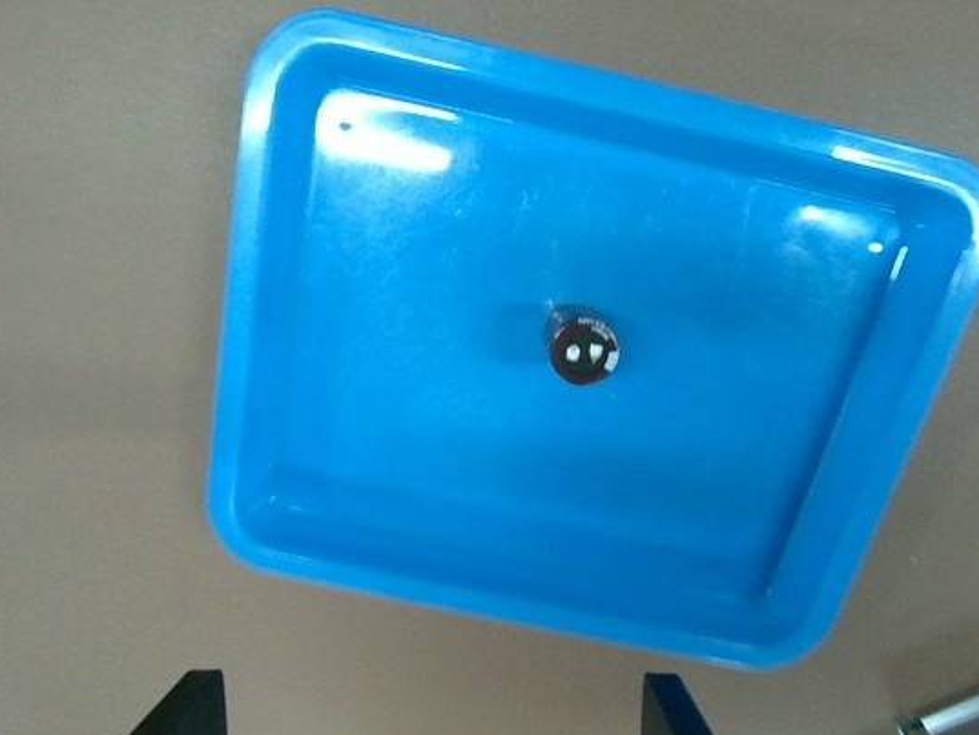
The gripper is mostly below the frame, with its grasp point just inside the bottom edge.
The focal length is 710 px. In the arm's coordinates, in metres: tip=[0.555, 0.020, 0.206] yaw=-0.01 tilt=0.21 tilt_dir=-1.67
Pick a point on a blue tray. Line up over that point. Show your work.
Blue tray: pixel (445, 192)
Spot straight below the gripper: (465, 441)
Error right in the image ~ -0.006 m
Error up in the image ~ 0.124 m
Image right, in the arm's axes = (cos(yaw), sin(yaw)) = (cos(-0.01), sin(-0.01)) = (1.000, -0.010)
Image up, in the arm's axes = (-sin(yaw), cos(yaw)) = (0.010, 1.000)
Move = error right * image right + error up * image up = -0.006 * (1.000, -0.010) + 0.124 * (0.010, 1.000) = (-0.005, 0.124) m
New position = tip + move = (0.555, 0.020) + (-0.005, 0.124) = (0.550, 0.144) m
Length of the move = sqrt((-0.005)**2 + 0.124**2) = 0.124 m
Lined up already (within 0.02 m)? 0.124 >= 0.02, so no
